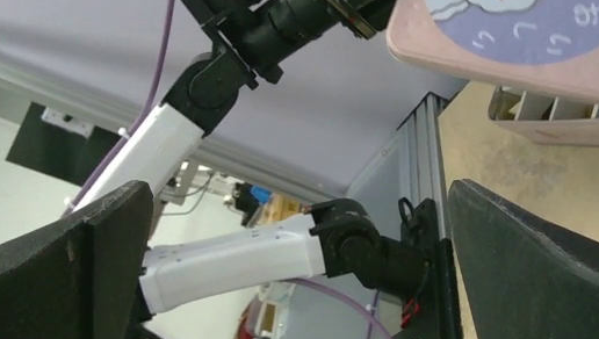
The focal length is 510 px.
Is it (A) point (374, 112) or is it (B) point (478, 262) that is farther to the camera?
(A) point (374, 112)

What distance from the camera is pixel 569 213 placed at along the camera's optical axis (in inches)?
17.16

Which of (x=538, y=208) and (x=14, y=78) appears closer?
(x=538, y=208)

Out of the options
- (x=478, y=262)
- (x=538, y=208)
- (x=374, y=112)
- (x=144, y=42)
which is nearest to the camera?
(x=478, y=262)

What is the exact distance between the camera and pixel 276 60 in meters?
0.487

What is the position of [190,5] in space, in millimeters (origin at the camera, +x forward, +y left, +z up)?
(460, 101, 153)

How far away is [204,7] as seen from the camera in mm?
459

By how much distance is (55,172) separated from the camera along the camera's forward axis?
124.5cm

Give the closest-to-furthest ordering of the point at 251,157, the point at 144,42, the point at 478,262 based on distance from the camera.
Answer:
1. the point at 478,262
2. the point at 144,42
3. the point at 251,157

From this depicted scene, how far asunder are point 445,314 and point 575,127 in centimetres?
24.8

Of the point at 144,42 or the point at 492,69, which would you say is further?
the point at 144,42

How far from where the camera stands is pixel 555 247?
92 millimetres

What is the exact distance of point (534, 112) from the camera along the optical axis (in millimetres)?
459

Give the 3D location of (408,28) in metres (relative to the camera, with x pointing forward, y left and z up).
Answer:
(0.388, -0.085, 0.111)

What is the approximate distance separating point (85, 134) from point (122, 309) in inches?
49.34

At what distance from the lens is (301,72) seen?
0.779 meters

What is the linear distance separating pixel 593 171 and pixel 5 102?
3.350 meters

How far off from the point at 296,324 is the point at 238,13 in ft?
2.188

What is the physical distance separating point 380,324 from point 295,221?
0.171 metres

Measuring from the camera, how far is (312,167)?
0.950 metres

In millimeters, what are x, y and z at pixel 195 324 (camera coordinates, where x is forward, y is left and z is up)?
(2705, 545, -808)

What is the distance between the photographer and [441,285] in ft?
1.871

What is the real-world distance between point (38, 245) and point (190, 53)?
708 millimetres
